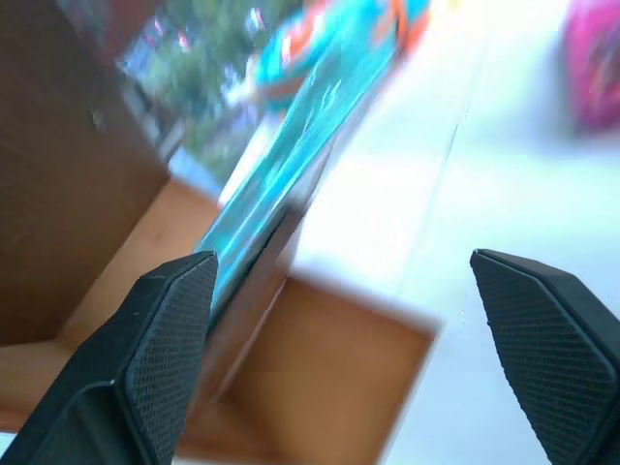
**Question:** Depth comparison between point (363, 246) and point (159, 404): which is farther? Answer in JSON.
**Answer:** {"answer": "point (363, 246)"}

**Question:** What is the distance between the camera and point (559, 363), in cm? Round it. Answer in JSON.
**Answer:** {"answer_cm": 7}

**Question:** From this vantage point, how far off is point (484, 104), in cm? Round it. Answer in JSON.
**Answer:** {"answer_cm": 43}

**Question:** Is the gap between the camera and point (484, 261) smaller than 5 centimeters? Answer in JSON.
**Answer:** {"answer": false}

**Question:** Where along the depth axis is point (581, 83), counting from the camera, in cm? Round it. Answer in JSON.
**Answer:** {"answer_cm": 34}

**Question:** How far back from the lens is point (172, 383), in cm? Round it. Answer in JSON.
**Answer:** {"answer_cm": 7}

